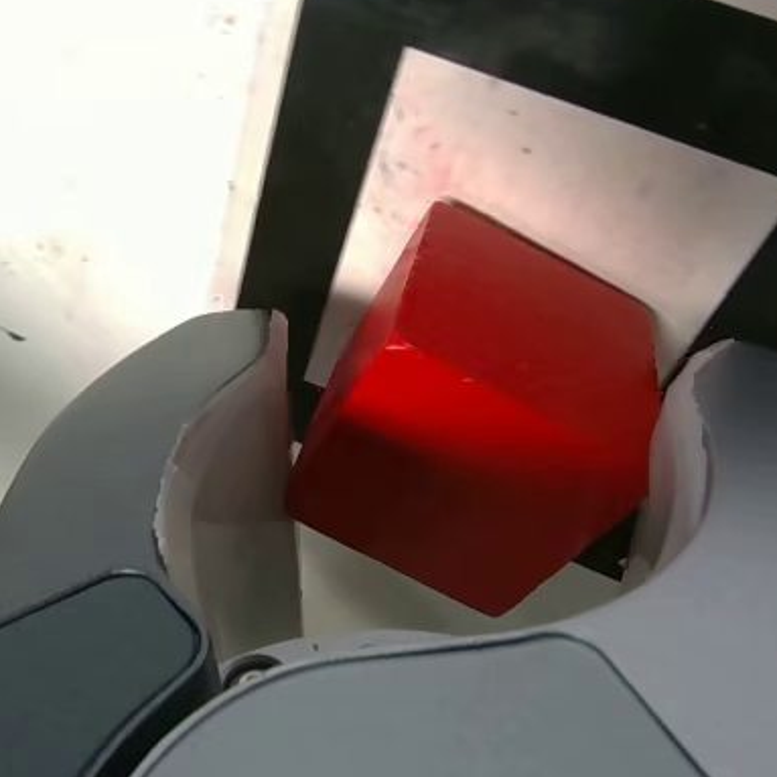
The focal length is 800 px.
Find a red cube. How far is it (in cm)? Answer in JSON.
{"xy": [475, 447], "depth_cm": 10.4}
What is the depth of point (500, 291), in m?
0.115
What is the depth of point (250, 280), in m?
0.158
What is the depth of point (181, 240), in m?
0.158
